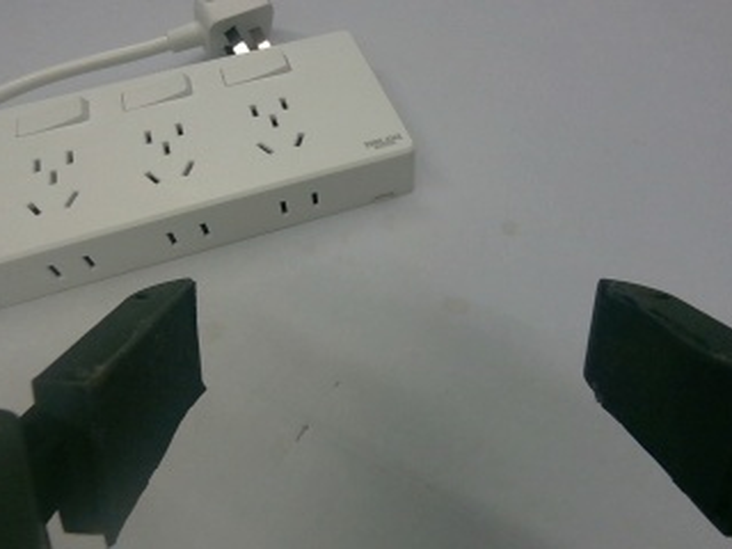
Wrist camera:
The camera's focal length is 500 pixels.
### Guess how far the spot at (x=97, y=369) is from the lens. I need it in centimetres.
I'd say 6.5 centimetres.

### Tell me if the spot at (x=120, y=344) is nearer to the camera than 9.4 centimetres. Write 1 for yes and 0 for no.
1

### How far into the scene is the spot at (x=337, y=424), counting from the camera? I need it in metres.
About 0.159 metres from the camera.

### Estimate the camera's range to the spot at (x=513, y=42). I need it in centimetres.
Looks like 26.6 centimetres.

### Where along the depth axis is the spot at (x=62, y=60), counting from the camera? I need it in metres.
Looks like 0.265 metres.

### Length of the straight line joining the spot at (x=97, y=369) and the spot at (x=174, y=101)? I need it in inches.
It's about 6.8 inches.

